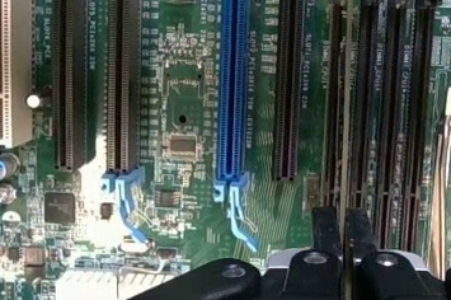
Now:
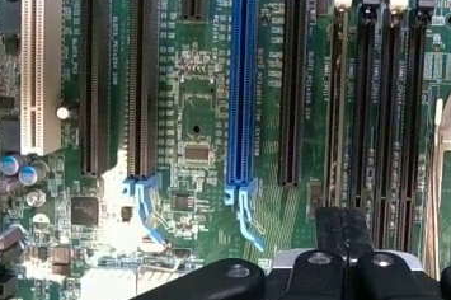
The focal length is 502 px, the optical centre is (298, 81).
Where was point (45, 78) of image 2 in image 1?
[13, 62]
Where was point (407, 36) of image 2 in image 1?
[413, 18]
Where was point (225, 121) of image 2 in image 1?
[214, 110]
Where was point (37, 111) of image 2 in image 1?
[4, 98]
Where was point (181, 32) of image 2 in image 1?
[165, 12]
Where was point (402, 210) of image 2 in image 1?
[405, 206]
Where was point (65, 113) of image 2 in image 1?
[36, 101]
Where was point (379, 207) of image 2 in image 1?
[381, 203]
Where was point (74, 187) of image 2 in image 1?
[47, 182]
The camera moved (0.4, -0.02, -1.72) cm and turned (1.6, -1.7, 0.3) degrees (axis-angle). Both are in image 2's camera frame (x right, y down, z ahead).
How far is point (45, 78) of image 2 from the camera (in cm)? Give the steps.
Match in image 1: (13, 62)
Lens distortion: small
Corrected for the turn = (13, 62) rotated by (-1.6, 1.7, -0.3) degrees = (32, 78)
Shift in x = 32 - 45 = -13 px
Pixels from centre = 32 - 298 = -266 px
Depth = (focal length * move right - pixels from centre * move ahead) / shift = (502 * 0.4 - (-266) * (-1.72)) / (-13) = (200.8 - 457.52) / (-13) = -256.72 / (-13) = 19.7 cm
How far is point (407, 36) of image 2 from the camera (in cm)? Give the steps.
Match in image 1: (413, 18)
Lens distortion: small
Corrected for the turn = (413, 18) rotated by (-1.6, 1.7, -0.3) degrees = (428, 31)
Shift in x = 428 - 407 = 21 px
Pixels from centre = 428 - 298 = 130 px
Depth = (focal length * move right - pixels from centre * move ahead) / shift = (502 * 0.4 - 130 * (-1.72)) / 21 = (200.8 - (-223.6)) / 21 = 424.4 / 21 = 20.2 cm
